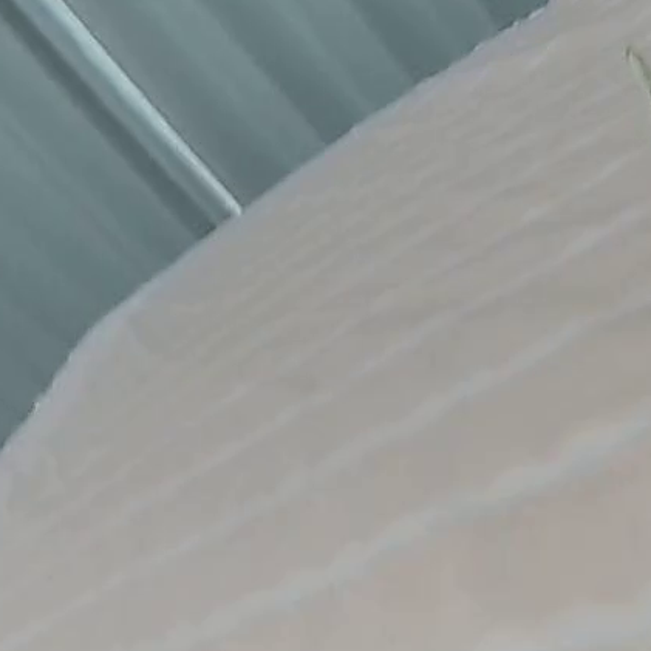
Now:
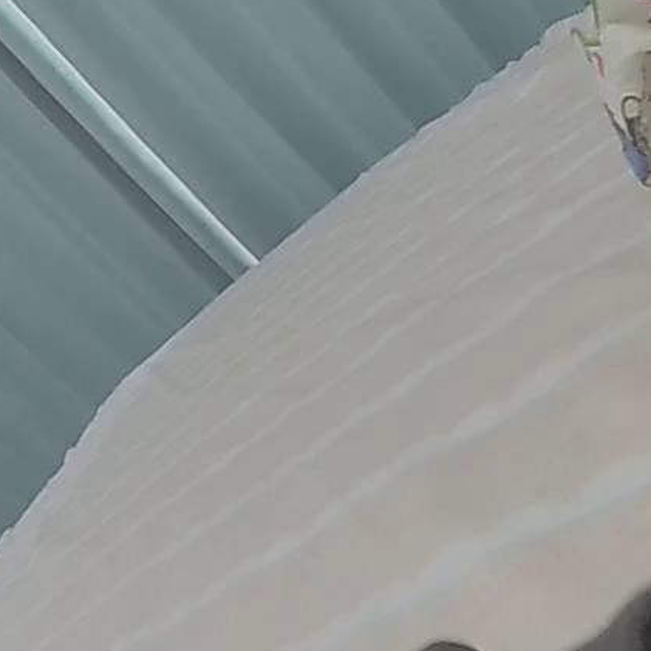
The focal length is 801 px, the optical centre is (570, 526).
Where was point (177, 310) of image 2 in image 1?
[151, 252]
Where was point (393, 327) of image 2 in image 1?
[406, 334]
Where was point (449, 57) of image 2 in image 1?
[449, 7]
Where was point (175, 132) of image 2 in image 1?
[159, 69]
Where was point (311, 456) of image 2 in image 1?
[322, 478]
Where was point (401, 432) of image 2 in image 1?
[426, 473]
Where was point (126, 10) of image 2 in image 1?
out of view
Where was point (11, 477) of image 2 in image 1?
out of view
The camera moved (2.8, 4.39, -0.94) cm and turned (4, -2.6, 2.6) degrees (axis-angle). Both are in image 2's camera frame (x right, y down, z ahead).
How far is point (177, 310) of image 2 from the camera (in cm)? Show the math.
Match in image 1: (151, 252)
Lens distortion: too large to triangulate
Estimated depth ≈ 163.6 cm
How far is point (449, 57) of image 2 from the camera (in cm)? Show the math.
Match in image 1: (449, 7)
Lens distortion: too large to triangulate
Estimated depth ≈ 130.7 cm
